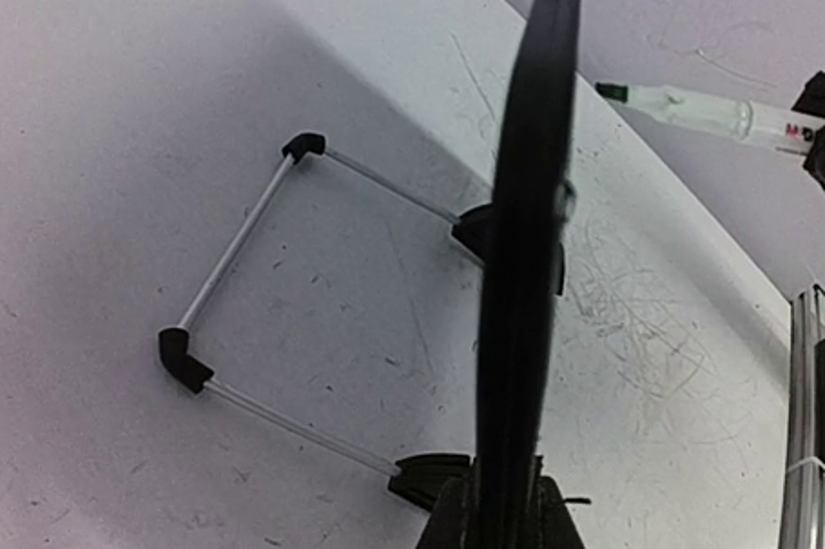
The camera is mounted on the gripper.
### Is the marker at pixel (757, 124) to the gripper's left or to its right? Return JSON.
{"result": "right"}

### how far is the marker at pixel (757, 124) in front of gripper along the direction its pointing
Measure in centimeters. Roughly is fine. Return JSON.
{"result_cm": 6}

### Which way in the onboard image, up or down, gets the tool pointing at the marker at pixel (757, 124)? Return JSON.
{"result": "up"}

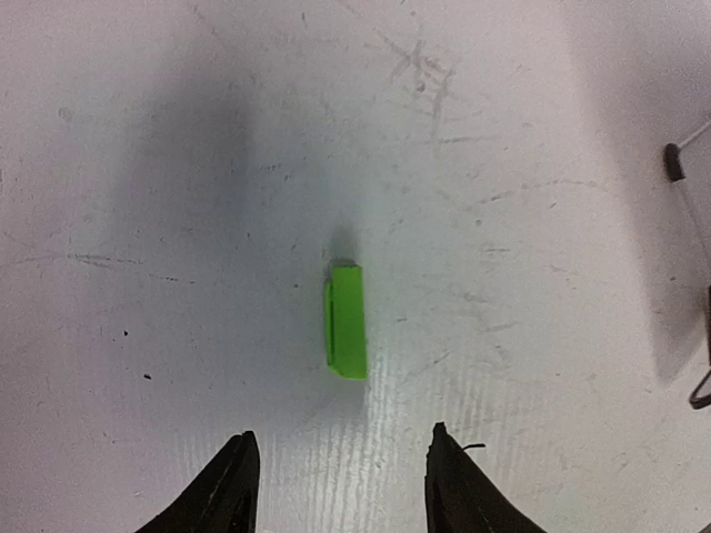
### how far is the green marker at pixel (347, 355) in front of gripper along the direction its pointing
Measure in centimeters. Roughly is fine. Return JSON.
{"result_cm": 4}

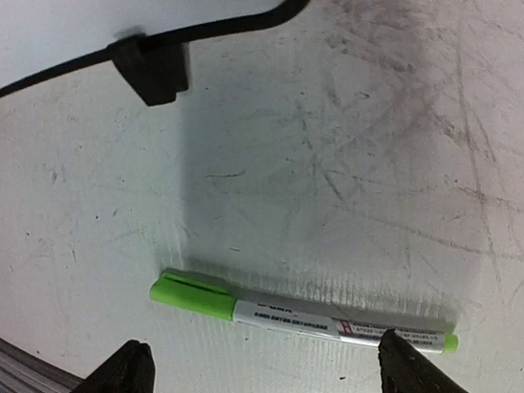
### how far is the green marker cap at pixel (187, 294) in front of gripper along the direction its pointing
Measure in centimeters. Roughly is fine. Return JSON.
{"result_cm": 5}

